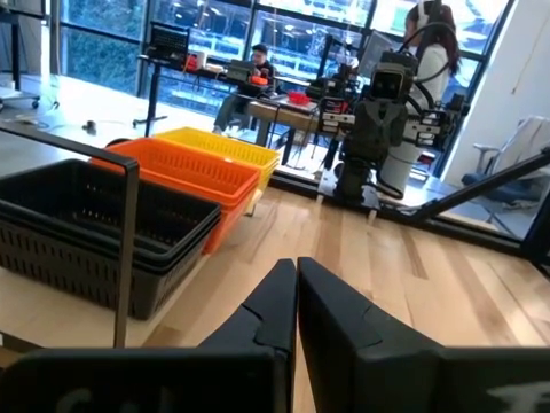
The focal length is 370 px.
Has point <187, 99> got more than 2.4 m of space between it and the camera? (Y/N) Y
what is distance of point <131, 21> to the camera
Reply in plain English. The camera is 3.88 m from point <131, 21>.
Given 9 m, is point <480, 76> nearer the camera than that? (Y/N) Y
